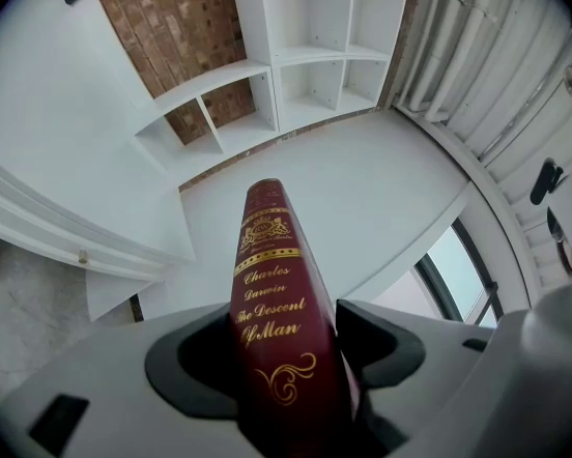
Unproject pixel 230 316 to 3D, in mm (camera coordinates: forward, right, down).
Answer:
(91, -36, 57)

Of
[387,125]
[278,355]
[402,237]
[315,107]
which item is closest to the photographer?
[278,355]

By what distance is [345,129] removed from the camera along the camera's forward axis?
3.534 feet

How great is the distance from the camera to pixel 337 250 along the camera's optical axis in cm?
76.8

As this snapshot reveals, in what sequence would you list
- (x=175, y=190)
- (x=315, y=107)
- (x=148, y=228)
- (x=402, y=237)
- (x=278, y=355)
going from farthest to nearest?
(x=402, y=237) > (x=315, y=107) > (x=175, y=190) > (x=148, y=228) > (x=278, y=355)

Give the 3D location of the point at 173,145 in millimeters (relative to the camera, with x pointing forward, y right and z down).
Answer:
(613, -543, -401)

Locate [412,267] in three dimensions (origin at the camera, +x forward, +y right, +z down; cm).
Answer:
(97.7, 96.3, 29.8)

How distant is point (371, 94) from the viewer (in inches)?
26.16

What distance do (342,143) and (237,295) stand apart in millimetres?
1223

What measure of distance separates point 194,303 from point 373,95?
152.5 cm

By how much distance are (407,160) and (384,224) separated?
63.9cm

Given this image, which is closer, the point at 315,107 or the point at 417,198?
the point at 315,107

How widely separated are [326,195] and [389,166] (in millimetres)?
545

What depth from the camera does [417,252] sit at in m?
0.711

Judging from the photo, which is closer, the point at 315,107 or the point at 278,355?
the point at 278,355

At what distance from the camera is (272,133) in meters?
0.616

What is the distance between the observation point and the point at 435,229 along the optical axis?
0.745 m

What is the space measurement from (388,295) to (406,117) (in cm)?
171.7

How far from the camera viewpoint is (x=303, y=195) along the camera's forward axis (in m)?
0.890

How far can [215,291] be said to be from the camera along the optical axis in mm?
747

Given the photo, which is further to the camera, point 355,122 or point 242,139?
point 355,122

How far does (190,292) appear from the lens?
752mm

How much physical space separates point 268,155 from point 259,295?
1.075 metres
